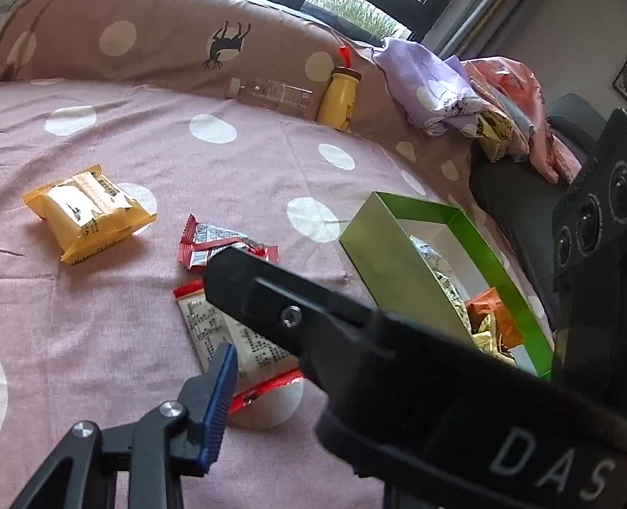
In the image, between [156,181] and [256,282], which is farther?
[156,181]

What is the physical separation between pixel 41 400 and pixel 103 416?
0.041 m

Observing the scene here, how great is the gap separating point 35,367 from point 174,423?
133mm

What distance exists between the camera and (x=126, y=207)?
0.194m

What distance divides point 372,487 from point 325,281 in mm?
181

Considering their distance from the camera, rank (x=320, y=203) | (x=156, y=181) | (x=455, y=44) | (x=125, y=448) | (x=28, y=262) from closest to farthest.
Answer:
(x=125, y=448), (x=28, y=262), (x=156, y=181), (x=320, y=203), (x=455, y=44)

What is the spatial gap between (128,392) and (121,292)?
71 mm

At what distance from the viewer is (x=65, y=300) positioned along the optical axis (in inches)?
5.93

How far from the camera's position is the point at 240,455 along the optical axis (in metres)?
0.145

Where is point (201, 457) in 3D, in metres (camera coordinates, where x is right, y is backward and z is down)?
(-0.028, -0.061, 0.052)

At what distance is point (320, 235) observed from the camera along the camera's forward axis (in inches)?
12.59

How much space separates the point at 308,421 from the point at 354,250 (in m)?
0.181

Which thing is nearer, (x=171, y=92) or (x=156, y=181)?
(x=156, y=181)

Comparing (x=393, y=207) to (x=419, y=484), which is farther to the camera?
(x=393, y=207)

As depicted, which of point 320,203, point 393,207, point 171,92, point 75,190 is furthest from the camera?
point 171,92

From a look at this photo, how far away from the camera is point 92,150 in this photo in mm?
241

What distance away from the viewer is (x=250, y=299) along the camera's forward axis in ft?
0.244

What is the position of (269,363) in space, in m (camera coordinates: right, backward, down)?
(-0.023, -0.156, 0.058)

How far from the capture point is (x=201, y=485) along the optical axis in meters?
0.122

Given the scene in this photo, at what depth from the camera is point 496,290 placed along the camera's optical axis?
0.361m

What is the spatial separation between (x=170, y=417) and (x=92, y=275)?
157 millimetres

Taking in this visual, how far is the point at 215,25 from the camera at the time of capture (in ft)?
1.346

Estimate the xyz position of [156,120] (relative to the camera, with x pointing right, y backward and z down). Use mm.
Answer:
(-192, -321, -174)
